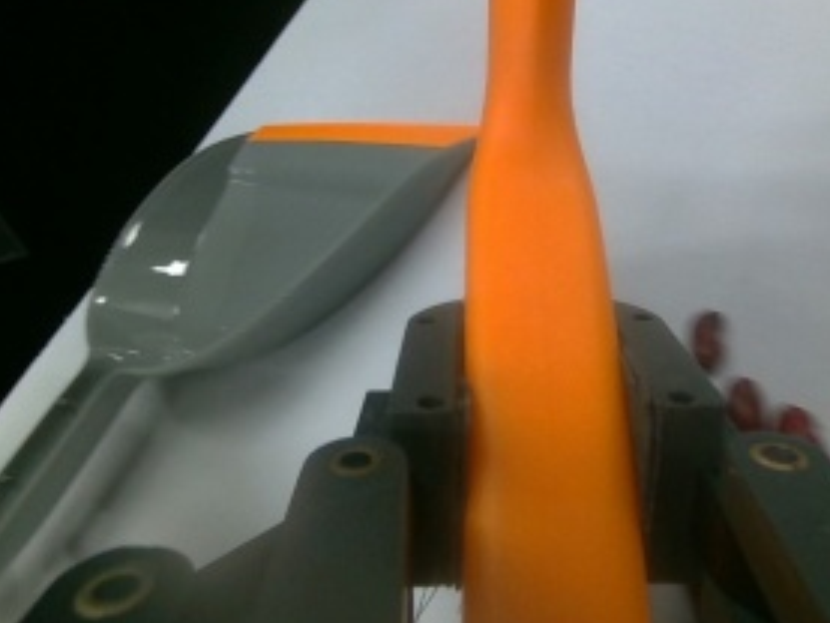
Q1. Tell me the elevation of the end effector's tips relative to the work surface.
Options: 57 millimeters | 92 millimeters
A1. 57 millimeters

